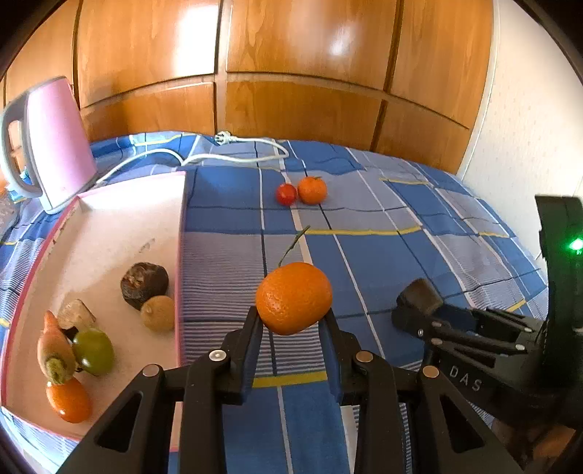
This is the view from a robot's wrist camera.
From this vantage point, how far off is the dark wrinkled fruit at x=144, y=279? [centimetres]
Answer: 13.8cm
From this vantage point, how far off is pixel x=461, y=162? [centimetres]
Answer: 55.1cm
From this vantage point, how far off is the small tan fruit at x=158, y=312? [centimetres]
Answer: 12.4cm
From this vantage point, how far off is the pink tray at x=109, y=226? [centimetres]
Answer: 20.4cm
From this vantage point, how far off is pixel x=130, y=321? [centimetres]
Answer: 13.4cm
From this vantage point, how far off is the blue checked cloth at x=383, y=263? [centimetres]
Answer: 21.7cm
